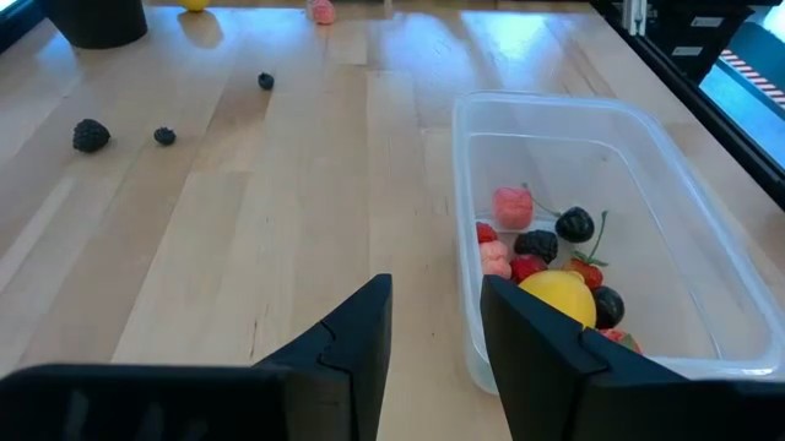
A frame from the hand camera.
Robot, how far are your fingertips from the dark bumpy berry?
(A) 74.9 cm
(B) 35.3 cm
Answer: B
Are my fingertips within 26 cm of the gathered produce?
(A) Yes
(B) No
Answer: A
